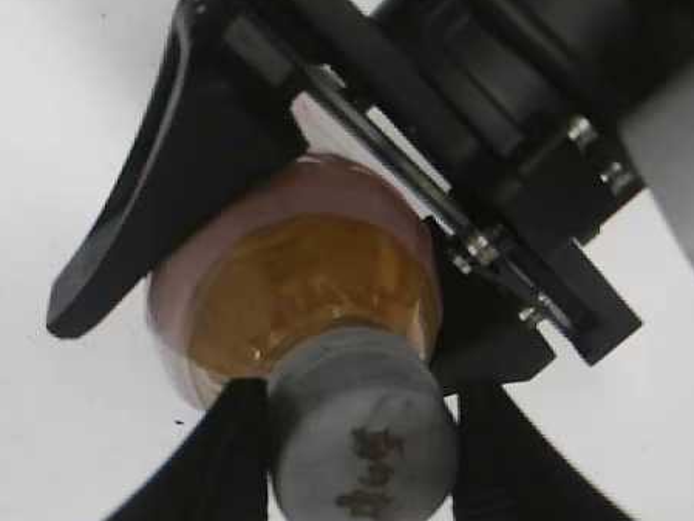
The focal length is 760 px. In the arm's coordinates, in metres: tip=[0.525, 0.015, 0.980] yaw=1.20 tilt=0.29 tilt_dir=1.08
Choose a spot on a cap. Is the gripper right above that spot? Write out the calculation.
Cap: pixel (365, 458)
Spot straight below the gripper: (365, 441)
Error right in the picture ≈ -0.005 m
Error up in the picture ≈ 0.009 m (measured parallel to the ground, though from here the point appears below the landing spot)
Picture right, in the arm's axes = (cos(yaw), sin(yaw)) = (cos(1.20), sin(1.20)) = (0.362, 0.932)
Picture up, in the arm's axes = (-sin(yaw), cos(yaw)) = (-0.932, 0.362)
Move = error right × picture right + error up × picture up = -0.005 × (0.362, 0.932) + 0.009 × (-0.932, 0.362) = (-0.010, -0.001) m
Target = tip + move = (0.525, 0.015) + (-0.010, -0.001) = (0.515, 0.014) m
Length of the move = √((-0.010)² + (-0.001)²) = 0.010 m
Lined up (within 0.02 m)? 0.010 < 0.02, so yes
